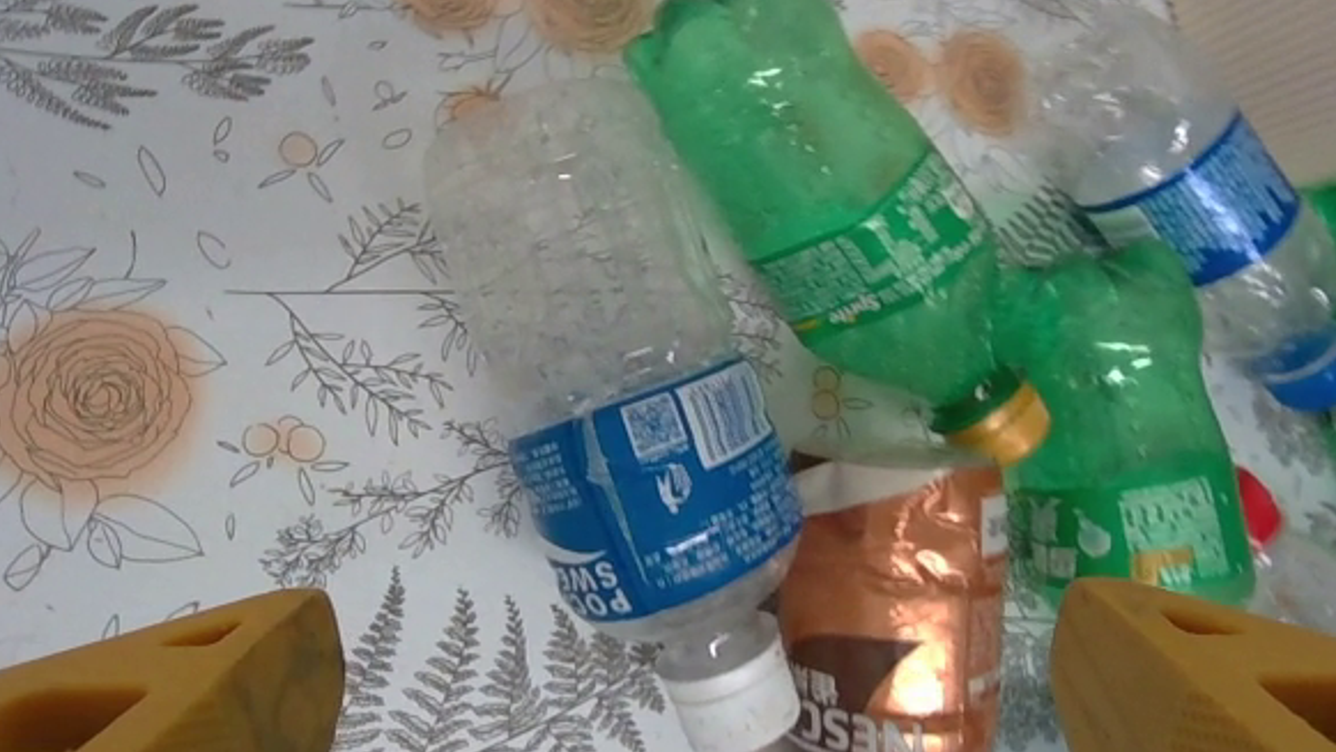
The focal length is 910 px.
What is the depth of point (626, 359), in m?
0.201
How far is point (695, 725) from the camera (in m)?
0.216
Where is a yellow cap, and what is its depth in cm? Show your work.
Position in the image: (1012, 431)
Edges: (990, 413), (1021, 458)
Size in pixels = sqrt((1021 - 990)**2 + (458 - 413)**2) = 55 px
True size ~ 1.6 cm
Distance = focal length * true size / size in pixels = 910 * 1.6 / 55 = 26.5 cm
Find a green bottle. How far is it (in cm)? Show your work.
Position in the image: (868, 244)
Edges: (765, 281), (941, 160)
Size in pixels = sqrt((941 - 765)**2 + (281 - 160)**2) = 214 px
True size ~ 5.7 cm
Distance = focal length * true size / size in pixels = 910 * 5.7 / 214 = 24.2 cm
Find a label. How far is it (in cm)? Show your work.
Position in the image: (658, 493)
Edges: (546, 539), (782, 455)
Size in pixels = sqrt((782 - 546)**2 + (539 - 455)**2) = 251 px
True size ~ 5.8 cm
Distance = focal length * true size / size in pixels = 910 * 5.8 / 251 = 21.0 cm
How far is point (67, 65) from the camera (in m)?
0.224
